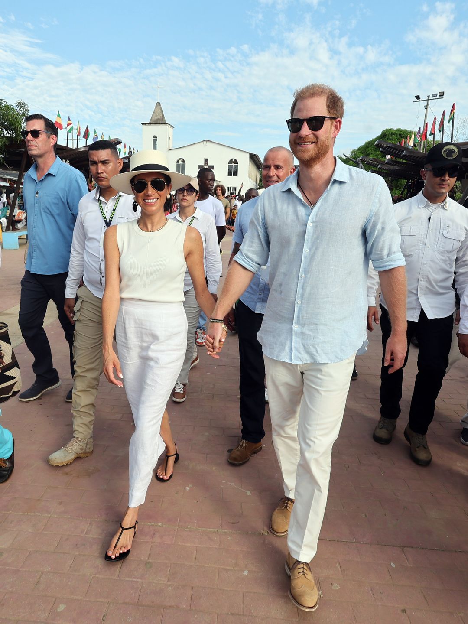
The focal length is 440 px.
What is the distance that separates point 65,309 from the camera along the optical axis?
12.1ft

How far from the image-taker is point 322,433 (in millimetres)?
2162

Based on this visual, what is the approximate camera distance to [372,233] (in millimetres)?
2123

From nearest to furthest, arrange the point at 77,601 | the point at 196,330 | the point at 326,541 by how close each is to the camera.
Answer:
the point at 77,601 < the point at 326,541 < the point at 196,330

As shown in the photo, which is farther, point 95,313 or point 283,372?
point 95,313

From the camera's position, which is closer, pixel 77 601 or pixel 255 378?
pixel 77 601

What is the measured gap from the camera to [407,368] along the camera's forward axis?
5.53 m

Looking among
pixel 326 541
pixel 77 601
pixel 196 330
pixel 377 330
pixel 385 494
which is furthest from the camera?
pixel 377 330

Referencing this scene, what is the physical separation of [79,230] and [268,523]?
252 cm

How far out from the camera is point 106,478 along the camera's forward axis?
3041mm

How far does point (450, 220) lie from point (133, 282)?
2.40 meters

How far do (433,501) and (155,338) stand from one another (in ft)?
7.17

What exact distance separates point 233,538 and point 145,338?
50.1 inches

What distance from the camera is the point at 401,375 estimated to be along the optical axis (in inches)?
148

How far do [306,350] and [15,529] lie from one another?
6.40 ft

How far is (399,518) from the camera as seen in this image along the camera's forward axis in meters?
2.79

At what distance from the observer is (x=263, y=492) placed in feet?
9.85

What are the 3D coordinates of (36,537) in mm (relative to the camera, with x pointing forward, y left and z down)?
(2455, 1105, 1265)

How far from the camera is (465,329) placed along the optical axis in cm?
310

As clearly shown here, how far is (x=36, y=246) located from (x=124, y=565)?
108 inches

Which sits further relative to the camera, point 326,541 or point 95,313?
point 95,313

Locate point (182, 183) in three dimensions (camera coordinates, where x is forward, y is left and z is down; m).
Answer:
(2.86, 0.33, -0.84)

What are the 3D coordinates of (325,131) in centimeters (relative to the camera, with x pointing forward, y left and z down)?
(211, -44, -87)
